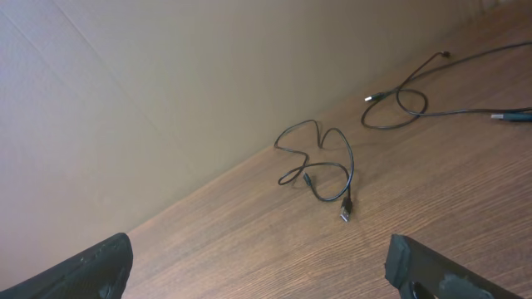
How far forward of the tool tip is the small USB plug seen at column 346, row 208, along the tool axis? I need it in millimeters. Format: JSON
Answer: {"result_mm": 203}
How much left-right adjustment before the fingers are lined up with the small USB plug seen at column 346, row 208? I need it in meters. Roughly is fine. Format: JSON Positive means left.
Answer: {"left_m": -0.10}
